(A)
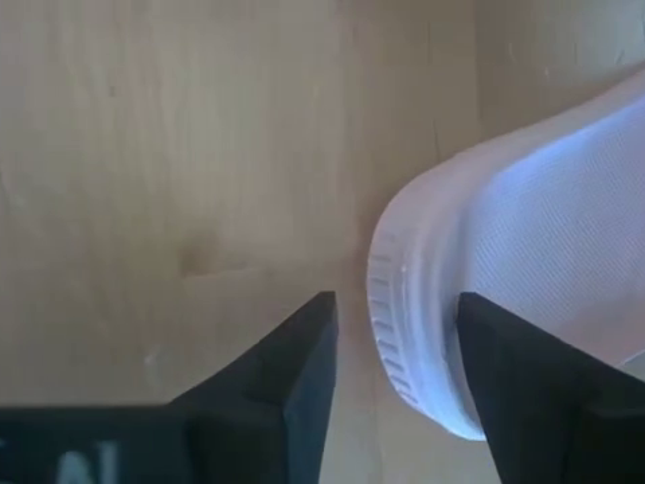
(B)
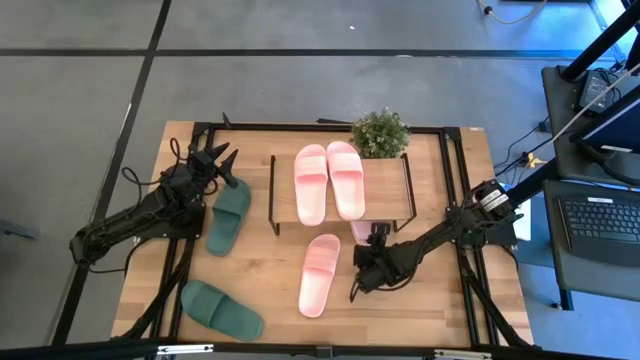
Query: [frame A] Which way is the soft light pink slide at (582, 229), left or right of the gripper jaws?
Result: Right
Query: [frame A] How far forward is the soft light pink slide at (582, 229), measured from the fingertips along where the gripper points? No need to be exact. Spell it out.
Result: Five centimetres
